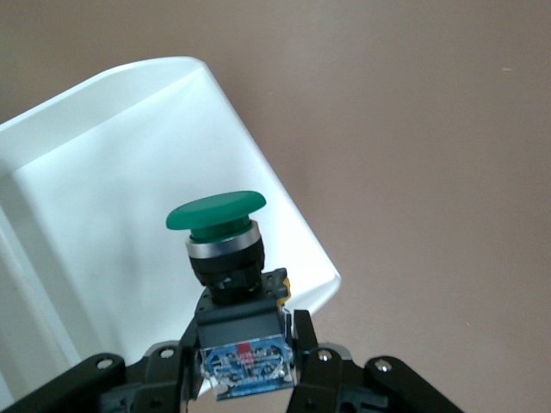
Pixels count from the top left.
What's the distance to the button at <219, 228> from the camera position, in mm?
roughly 125 millimeters
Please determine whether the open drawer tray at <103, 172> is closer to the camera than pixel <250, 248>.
no
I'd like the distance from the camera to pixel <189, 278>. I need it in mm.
roughly 310 millimeters
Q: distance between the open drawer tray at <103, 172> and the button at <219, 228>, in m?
roughly 0.251 meters
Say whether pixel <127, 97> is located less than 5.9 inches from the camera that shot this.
no
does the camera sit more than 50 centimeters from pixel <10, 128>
no
